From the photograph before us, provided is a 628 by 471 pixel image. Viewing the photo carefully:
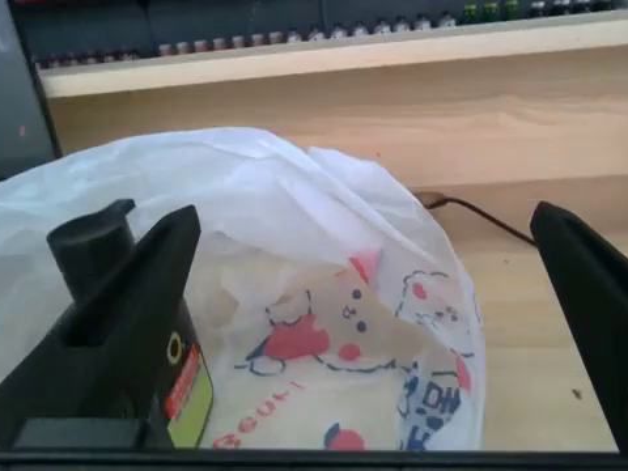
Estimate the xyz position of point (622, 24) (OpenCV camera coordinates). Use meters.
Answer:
(0.242, -0.166, 0.323)

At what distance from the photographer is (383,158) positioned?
496mm

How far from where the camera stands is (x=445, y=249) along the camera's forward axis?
246 millimetres

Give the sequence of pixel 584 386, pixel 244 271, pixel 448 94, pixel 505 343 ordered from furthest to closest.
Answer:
pixel 448 94
pixel 244 271
pixel 505 343
pixel 584 386

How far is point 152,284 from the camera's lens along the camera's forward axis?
0.302 feet

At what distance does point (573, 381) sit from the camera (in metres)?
0.245

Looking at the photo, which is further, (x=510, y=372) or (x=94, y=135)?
(x=94, y=135)

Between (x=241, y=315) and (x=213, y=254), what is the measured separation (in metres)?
0.050

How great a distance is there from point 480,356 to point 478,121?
0.341 m

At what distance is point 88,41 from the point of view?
65.43 inches

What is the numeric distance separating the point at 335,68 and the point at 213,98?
0.173 metres

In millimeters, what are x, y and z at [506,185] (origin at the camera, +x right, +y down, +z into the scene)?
(224, -58, 487)

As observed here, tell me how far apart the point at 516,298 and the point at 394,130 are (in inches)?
9.49

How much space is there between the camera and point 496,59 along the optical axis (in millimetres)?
431

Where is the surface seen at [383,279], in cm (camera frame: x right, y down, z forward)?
(4.6, 2.9, 27.8)

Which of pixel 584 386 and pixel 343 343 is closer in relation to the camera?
pixel 584 386

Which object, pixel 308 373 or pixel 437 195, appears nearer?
pixel 308 373

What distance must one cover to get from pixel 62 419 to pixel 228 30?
1806mm

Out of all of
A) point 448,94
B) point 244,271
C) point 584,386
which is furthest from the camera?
point 448,94

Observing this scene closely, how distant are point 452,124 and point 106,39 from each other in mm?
1634

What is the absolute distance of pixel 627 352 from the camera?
7.8cm

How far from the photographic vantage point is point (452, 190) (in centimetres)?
49.1

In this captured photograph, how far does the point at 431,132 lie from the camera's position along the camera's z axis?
0.476m
